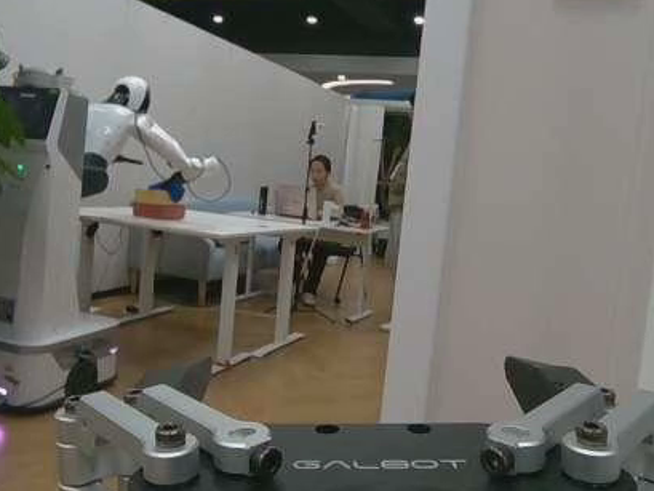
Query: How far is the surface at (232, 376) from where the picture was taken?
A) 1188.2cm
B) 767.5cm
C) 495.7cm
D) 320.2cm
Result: D
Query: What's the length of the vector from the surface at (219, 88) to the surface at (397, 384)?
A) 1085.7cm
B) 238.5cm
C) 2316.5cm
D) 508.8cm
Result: D
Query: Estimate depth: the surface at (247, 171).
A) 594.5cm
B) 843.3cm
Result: A
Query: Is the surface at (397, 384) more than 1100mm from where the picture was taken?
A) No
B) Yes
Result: A
